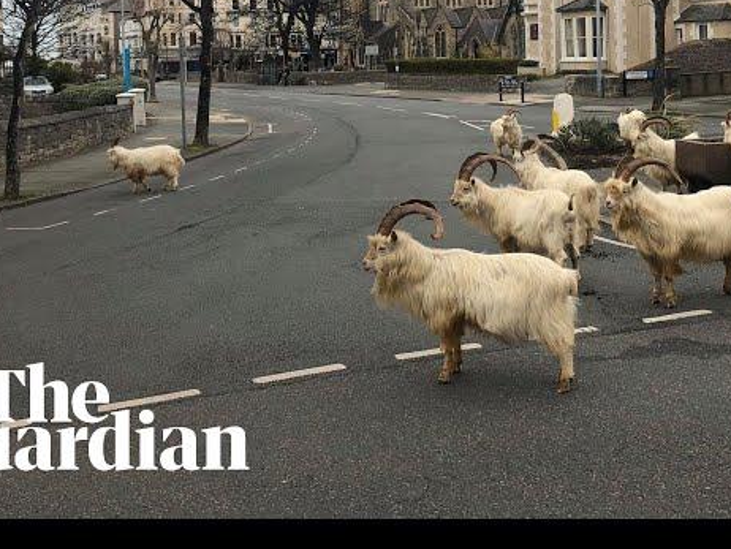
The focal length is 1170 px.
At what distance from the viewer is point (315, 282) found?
49.9 feet

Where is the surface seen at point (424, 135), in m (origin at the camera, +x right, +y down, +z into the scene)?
(2.07, -4.86, 40.82)

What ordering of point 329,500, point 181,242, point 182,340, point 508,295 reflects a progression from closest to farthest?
1. point 329,500
2. point 508,295
3. point 182,340
4. point 181,242

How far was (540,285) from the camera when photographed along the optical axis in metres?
9.72

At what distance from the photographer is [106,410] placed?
9670 mm

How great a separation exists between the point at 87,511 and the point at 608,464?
137 inches

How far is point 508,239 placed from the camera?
13.6 meters

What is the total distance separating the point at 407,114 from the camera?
5334 centimetres

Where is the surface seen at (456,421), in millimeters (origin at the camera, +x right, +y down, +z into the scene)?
(711, 1148, 9214)

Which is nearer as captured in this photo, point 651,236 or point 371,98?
point 651,236

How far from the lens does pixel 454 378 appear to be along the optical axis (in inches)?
408

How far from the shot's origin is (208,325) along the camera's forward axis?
12.9m

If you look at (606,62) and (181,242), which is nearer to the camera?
(181,242)

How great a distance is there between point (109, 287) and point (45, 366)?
4291 mm

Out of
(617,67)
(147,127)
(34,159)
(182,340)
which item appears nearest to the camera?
(182,340)

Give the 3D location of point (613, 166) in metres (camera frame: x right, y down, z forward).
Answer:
(5.54, -2.41, 26.21)

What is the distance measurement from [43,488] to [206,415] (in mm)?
1785

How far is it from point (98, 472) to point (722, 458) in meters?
4.35

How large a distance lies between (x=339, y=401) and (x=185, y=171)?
80.0ft

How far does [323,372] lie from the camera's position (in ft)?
35.0

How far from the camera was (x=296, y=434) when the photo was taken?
8924 millimetres

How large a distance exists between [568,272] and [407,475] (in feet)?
8.75

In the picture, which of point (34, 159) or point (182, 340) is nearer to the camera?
point (182, 340)
